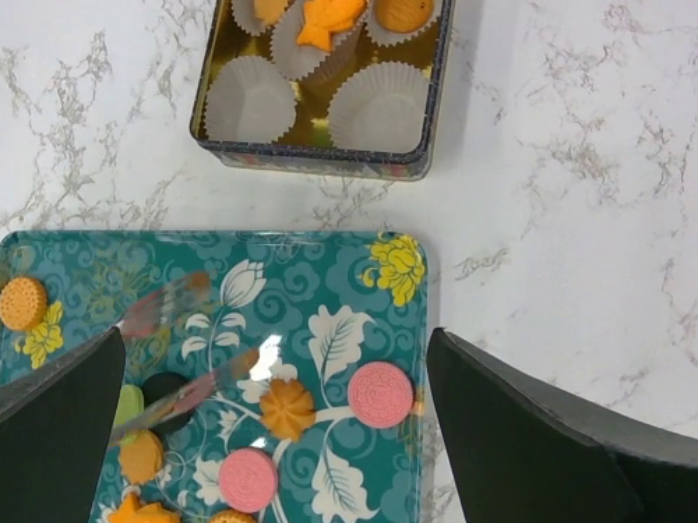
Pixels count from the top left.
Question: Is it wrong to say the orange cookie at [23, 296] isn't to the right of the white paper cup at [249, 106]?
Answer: no

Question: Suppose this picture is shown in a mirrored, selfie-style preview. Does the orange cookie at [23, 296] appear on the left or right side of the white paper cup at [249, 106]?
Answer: right

